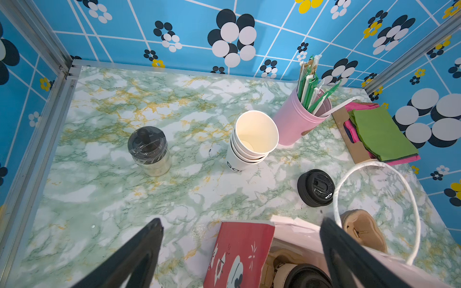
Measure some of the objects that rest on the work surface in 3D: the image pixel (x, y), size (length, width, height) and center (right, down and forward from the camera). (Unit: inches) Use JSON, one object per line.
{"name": "black plastic lid", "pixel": [316, 188], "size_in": [3.2, 3.2, 2.1], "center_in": [8.9, 4.5, 17.2]}

